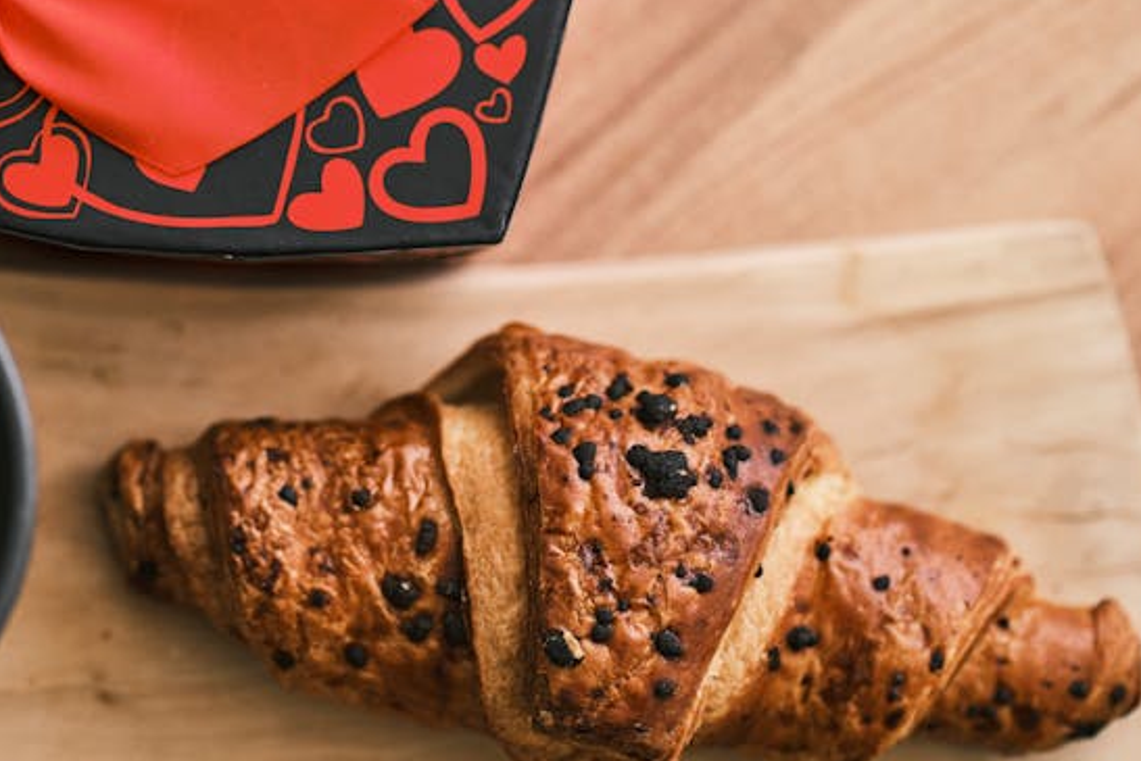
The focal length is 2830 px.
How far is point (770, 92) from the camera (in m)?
0.519
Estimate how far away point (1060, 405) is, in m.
0.498
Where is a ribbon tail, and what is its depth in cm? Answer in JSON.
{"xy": [170, 17], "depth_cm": 46.1}
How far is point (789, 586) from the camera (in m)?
0.460
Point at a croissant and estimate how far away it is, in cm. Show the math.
Position in the image: (614, 576)
Opposite edges: (105, 493), (1139, 659)
Size in pixels = sqrt((1139 - 105)^2 + (659 - 493)^2) = 1047 px
Physical size ≈ 16.9 cm
Distance = focal length * physical size / size in pixels = 2830 * 16.9 / 1047 = 45.7 cm
